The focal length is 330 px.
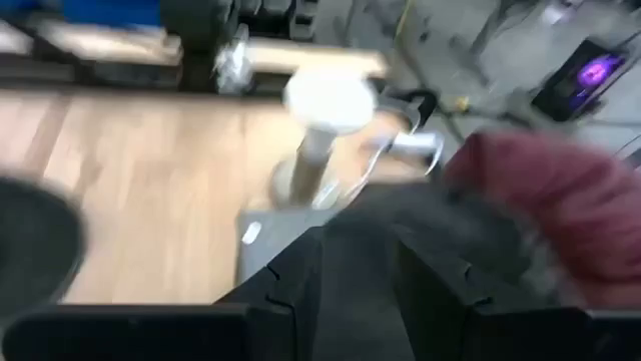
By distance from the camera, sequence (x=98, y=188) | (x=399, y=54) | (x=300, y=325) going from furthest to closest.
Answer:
(x=399, y=54) > (x=98, y=188) > (x=300, y=325)

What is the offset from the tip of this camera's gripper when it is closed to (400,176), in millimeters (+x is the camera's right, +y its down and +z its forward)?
(114, -28, 405)

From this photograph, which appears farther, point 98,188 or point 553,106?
point 553,106

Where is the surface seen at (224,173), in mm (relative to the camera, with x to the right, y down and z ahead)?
(-134, -13, 447)

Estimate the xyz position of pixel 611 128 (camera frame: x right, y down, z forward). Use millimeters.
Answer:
(2479, -465, 2734)

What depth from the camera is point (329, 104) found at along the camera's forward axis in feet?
1.07

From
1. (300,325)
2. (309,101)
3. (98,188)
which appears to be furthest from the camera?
(98,188)

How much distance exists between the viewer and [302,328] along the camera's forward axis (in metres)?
0.07

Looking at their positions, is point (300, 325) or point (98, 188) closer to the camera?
point (300, 325)

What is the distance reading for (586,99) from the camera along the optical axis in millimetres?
2106

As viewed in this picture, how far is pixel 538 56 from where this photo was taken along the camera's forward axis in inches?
126.01

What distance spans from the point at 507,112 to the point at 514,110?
0.166 feet

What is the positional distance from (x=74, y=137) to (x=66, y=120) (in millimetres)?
38

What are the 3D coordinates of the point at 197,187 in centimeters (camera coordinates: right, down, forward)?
(-16.3, 0.5, 42.5)

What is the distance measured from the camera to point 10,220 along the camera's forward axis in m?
0.32

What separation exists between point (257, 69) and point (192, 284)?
1.279 feet

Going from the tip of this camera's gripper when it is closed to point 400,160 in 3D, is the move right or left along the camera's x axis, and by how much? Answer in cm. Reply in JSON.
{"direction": "right", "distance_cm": 12.0}

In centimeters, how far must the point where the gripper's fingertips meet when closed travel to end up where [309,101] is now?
23.7

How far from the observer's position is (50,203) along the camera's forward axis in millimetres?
338

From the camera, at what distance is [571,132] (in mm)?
2440

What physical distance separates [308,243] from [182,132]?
45.1 cm

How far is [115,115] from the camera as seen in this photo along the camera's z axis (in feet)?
1.56

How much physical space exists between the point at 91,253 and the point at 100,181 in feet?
0.34

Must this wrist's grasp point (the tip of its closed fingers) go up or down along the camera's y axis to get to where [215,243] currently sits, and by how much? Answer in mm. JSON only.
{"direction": "down", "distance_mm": 52}

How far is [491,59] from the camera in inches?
114.75

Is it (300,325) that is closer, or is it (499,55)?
(300,325)

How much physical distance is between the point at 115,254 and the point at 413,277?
36.8 cm
